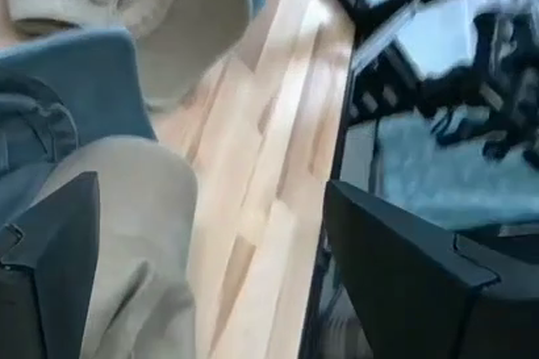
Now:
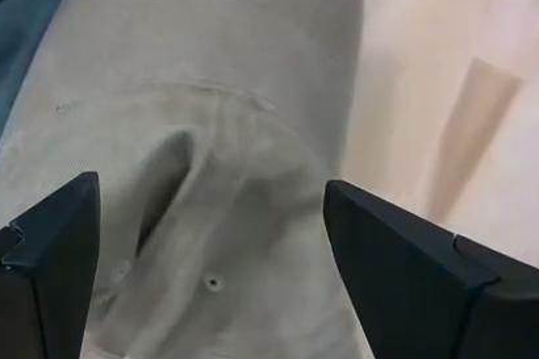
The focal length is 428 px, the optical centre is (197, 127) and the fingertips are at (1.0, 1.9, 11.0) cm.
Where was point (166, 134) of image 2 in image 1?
[138, 260]
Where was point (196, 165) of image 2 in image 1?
[149, 278]
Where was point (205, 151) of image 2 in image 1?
[153, 272]
